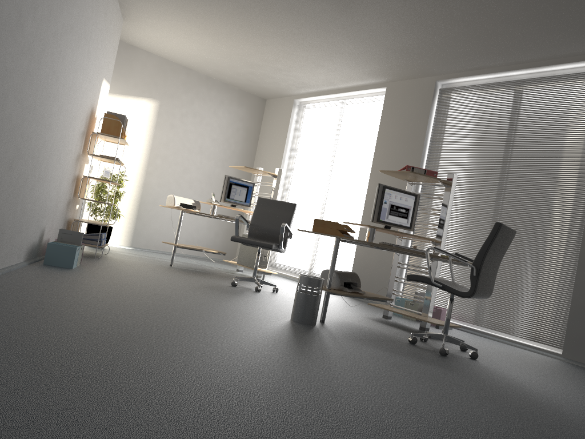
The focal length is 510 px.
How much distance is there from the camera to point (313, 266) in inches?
306

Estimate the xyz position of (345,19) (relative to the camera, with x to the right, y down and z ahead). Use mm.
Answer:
(558, -2092, 5293)

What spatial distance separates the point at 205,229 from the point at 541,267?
5311 millimetres

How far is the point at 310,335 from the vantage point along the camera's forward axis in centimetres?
356

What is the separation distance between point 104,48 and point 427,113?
3.94 meters

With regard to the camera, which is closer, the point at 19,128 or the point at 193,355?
the point at 193,355

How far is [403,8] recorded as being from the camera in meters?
4.83

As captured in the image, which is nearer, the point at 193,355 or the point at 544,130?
the point at 193,355

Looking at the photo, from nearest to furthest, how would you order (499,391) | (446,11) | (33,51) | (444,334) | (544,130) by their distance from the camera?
(499,391)
(33,51)
(444,334)
(446,11)
(544,130)

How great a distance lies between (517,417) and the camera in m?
2.47

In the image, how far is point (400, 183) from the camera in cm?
654

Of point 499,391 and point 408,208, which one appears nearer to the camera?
point 499,391

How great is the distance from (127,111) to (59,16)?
380 centimetres

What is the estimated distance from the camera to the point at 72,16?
4185mm

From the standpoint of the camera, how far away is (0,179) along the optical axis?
3264 millimetres

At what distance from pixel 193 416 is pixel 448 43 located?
4902mm

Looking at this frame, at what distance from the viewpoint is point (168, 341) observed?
262cm

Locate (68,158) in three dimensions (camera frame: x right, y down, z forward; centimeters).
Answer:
(-224, -61, 507)

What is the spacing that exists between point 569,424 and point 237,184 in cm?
519

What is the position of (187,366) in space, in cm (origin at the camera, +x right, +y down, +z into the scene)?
(-47, 65, 226)

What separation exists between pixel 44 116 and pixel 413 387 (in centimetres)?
334

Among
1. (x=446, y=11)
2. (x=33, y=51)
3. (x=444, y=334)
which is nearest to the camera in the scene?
(x=33, y=51)

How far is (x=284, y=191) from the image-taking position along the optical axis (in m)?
8.53
